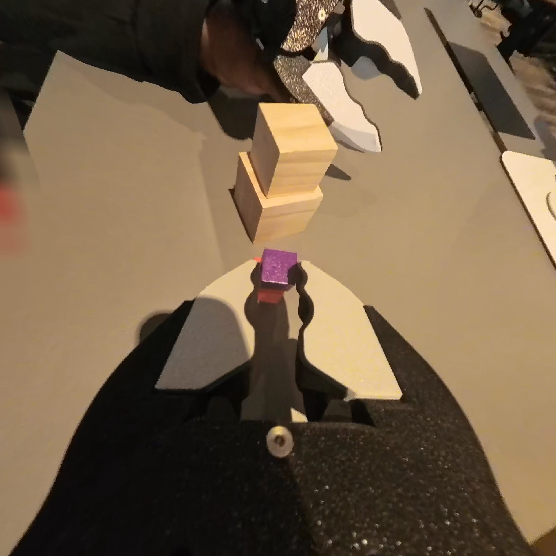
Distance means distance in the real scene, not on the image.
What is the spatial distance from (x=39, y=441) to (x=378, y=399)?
0.598 ft

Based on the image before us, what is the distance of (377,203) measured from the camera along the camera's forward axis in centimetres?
26.1

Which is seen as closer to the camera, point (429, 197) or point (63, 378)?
point (63, 378)

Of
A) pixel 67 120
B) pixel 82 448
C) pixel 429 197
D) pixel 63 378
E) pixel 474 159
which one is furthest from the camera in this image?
pixel 474 159

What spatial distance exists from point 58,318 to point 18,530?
10.7 cm

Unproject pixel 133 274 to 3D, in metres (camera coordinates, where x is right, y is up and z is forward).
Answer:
(-0.107, 0.003, 0.173)

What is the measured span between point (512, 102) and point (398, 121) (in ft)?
1.05

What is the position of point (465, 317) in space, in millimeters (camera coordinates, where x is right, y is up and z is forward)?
(186, -39, 231)

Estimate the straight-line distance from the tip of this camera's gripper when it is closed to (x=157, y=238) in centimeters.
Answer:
10.8

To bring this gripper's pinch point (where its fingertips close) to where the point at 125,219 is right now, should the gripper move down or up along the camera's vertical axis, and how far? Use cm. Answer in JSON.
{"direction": "up", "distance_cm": 3.6}

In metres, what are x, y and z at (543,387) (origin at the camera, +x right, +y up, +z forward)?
(0.254, -0.105, 0.223)

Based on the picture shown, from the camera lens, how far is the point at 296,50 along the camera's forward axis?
173 mm

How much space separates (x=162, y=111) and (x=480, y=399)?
40.2 cm

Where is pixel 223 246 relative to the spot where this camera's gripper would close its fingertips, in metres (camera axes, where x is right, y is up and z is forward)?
(-0.046, 0.016, 0.055)

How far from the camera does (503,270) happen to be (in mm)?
269

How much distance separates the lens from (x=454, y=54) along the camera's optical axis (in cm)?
46.2

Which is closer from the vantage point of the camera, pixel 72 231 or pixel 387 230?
pixel 72 231

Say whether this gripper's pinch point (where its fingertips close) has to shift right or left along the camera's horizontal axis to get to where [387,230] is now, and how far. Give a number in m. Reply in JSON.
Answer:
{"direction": "right", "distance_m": 0.118}

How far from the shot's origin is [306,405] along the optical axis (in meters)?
0.17

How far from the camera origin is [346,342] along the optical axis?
0.08 meters

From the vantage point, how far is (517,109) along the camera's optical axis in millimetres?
438

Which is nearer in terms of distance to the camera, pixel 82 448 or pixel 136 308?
pixel 82 448

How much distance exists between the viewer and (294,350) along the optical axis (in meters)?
0.18

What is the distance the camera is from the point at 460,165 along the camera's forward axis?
326 millimetres

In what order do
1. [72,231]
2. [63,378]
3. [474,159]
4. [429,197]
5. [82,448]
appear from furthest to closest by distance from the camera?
[474,159] > [429,197] > [72,231] > [63,378] > [82,448]

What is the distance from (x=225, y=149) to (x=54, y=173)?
143 millimetres

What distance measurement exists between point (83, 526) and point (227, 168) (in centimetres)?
24.2
